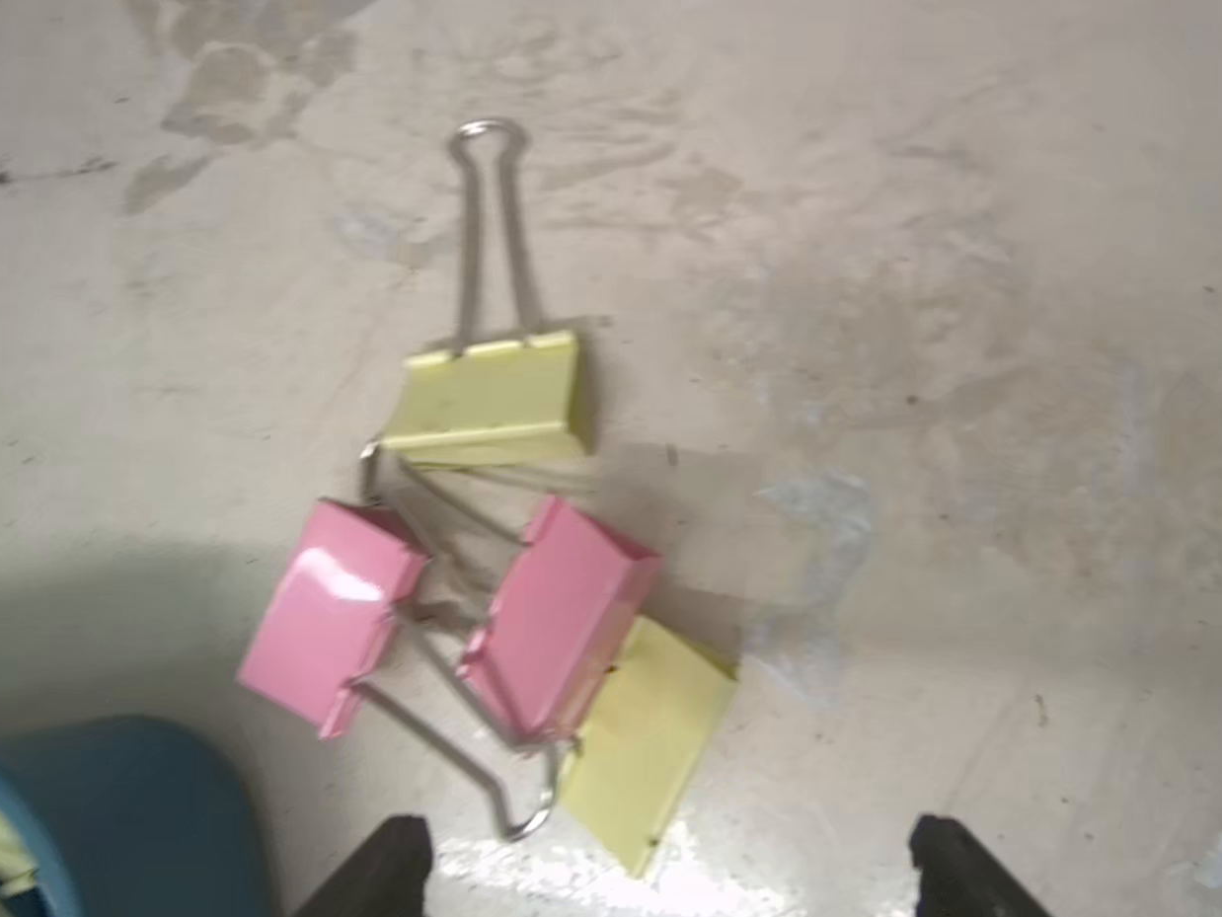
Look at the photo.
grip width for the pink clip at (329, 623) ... 3.3 centimetres
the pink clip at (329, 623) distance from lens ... 17.6 centimetres
